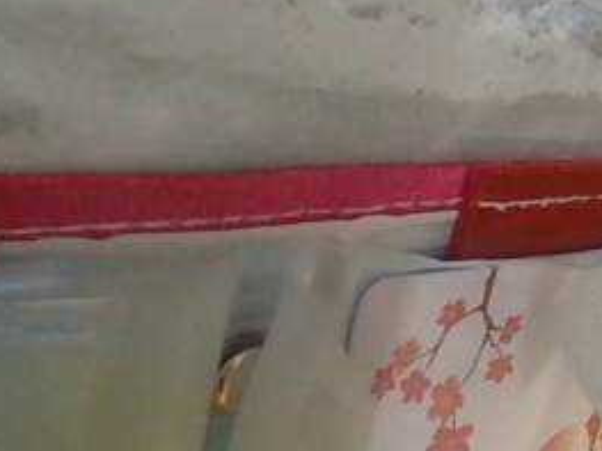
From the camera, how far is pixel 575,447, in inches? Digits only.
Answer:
4.1
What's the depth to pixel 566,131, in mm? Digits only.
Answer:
90
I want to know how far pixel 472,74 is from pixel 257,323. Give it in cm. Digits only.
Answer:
2.9
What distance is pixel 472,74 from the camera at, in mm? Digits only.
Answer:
79
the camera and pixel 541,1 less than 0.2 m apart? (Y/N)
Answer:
Y.
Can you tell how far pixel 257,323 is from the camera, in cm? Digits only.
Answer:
7.3
